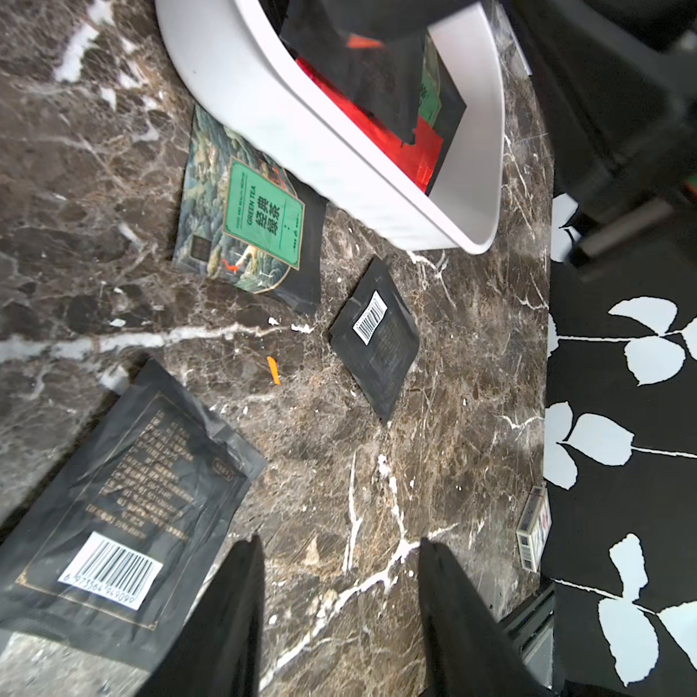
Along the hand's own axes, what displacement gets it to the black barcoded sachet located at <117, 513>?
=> left: 8.9 cm, down: 3.4 cm, forward: 4.2 cm
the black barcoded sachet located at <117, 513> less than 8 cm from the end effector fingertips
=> no
